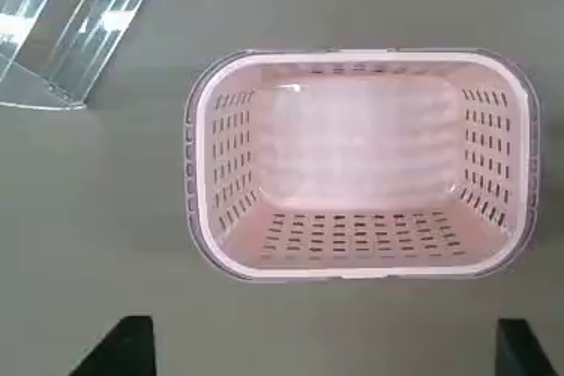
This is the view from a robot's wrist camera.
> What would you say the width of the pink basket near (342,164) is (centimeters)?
roughly 19.6 cm
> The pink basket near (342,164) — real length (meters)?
Probably 0.298 m.
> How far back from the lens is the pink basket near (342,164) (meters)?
That's 0.666 m.
